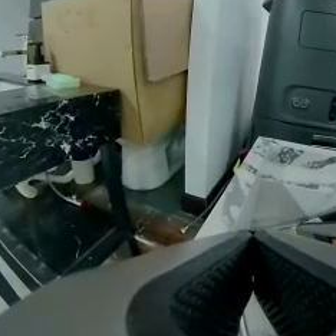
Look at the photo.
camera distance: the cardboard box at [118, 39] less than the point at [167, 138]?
yes
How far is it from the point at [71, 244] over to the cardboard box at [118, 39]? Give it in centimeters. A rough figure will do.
The real-world distance between the point at [71, 244] and the cardboard box at [118, 39] is approximately 69 centimeters.
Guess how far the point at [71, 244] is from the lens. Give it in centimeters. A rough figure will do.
In this image, the depth of the point at [71, 244] is roughly 81 centimeters.
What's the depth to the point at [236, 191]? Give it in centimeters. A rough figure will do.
Looking through the camera, the point at [236, 191] is about 27 centimeters away.
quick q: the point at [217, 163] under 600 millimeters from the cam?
no
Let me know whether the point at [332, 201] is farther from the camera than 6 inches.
yes
